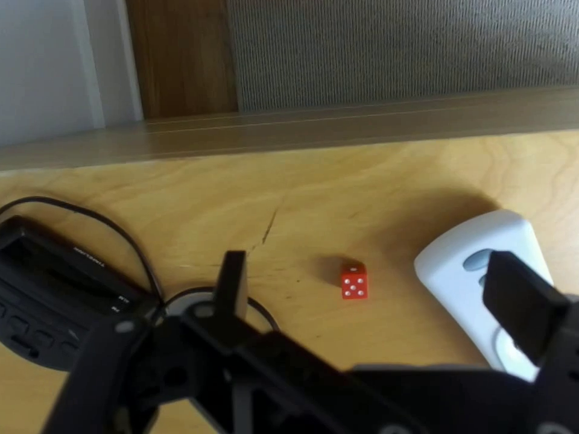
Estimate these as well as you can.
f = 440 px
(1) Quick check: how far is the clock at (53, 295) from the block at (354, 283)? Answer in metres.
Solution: That's roughly 0.165 m.
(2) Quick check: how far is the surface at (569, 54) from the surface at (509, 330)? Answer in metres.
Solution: That's roughly 0.997 m.
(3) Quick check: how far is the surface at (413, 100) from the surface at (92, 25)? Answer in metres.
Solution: That's roughly 0.620 m.
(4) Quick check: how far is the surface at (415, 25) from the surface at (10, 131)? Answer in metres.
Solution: That's roughly 0.776 m.
